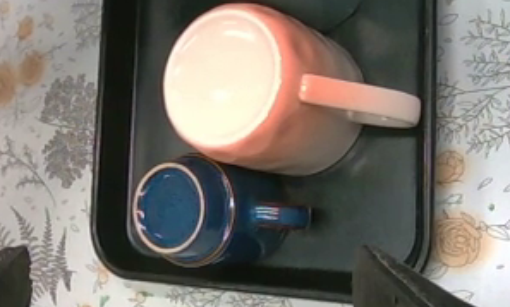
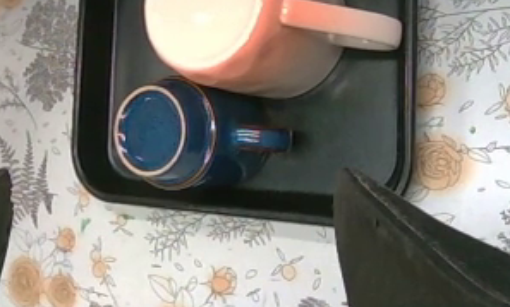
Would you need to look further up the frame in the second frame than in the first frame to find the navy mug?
Yes.

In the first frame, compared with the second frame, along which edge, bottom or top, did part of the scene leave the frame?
Bottom.

